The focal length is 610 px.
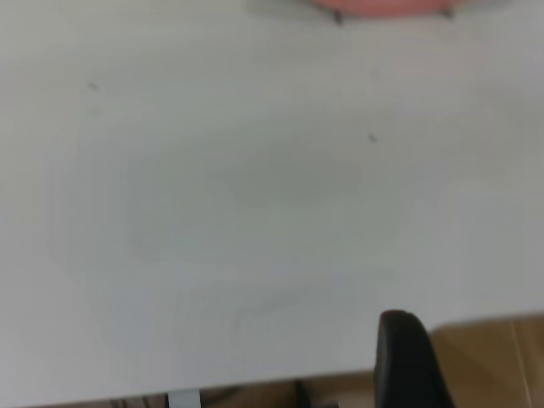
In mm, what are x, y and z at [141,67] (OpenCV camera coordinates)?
(-99, -104, 469)

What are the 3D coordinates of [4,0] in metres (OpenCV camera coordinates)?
(-0.211, -0.161, 0.491)

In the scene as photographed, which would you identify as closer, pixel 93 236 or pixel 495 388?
pixel 93 236

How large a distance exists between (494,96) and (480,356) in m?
0.853

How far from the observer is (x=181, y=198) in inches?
17.23

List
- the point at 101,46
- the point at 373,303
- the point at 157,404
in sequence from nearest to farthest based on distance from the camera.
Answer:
the point at 373,303
the point at 101,46
the point at 157,404

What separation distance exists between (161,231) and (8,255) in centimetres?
10.8

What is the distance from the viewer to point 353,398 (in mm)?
1130

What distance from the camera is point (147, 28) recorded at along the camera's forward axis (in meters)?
0.478

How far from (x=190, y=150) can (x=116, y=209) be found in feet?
0.222

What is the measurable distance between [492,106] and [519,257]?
4.40 inches

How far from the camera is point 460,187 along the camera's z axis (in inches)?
16.94

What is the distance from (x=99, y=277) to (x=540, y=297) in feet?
0.978

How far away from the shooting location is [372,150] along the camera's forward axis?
441 millimetres

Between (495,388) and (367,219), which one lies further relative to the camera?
(495,388)

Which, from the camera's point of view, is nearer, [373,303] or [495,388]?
[373,303]

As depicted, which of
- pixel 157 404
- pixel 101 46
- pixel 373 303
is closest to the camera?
pixel 373 303

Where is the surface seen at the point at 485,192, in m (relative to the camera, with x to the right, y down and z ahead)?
(0.150, -0.008, 0.428)

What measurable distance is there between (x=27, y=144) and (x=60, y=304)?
123mm

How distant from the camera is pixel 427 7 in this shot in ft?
1.547

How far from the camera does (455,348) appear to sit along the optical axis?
118.4cm

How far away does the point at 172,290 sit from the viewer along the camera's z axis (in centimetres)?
41.8

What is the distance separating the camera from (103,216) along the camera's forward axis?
1.431 feet
